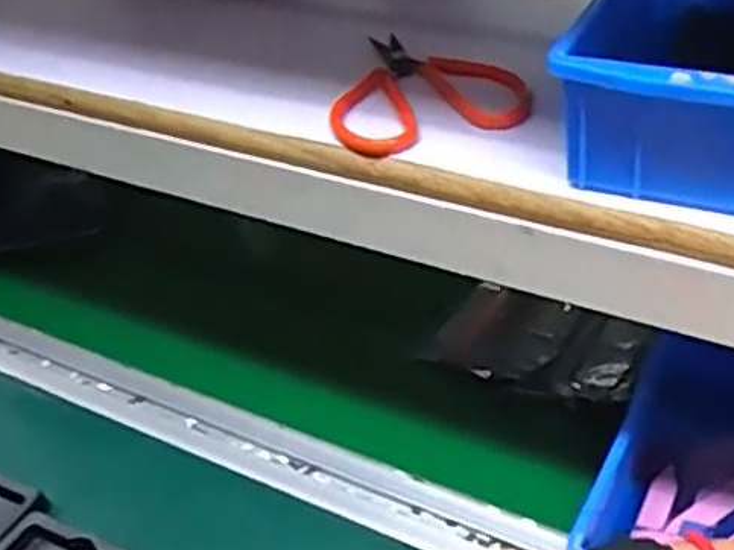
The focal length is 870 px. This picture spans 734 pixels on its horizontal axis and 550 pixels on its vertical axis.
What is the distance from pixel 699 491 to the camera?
0.484m

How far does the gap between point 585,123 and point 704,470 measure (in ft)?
0.845

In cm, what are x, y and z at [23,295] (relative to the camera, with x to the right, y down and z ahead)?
(-27.9, 1.4, 75.7)

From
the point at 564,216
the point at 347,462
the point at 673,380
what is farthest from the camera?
the point at 347,462

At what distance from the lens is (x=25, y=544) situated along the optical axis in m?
0.532

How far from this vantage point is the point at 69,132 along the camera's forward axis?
502mm

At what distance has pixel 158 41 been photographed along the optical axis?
0.623m

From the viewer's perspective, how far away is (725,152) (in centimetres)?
31.8

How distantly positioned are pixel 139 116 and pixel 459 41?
243 millimetres

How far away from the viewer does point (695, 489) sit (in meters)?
0.489

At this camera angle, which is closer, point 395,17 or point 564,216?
point 564,216

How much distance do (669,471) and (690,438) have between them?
23 millimetres

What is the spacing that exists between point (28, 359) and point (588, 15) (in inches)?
19.41

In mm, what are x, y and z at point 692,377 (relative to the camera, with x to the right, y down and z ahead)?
(188, 60, 492)

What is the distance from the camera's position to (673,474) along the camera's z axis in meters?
0.499

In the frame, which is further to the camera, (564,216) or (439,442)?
(439,442)

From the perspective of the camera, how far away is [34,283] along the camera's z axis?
76.6 centimetres

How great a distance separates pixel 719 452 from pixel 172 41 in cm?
45.4

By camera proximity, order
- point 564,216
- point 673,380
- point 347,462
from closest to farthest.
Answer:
1. point 564,216
2. point 673,380
3. point 347,462

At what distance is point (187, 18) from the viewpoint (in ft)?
2.010

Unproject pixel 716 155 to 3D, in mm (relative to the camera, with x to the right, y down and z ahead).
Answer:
(135, -46, 321)

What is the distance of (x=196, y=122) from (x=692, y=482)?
33.9 cm
